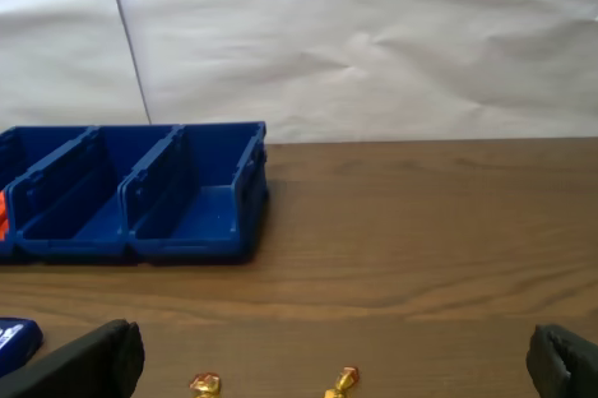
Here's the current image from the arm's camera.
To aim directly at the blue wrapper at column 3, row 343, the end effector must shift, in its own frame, down.
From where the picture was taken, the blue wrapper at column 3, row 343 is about 279 mm away.
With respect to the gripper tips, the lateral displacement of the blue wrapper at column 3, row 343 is 229 mm to the left.
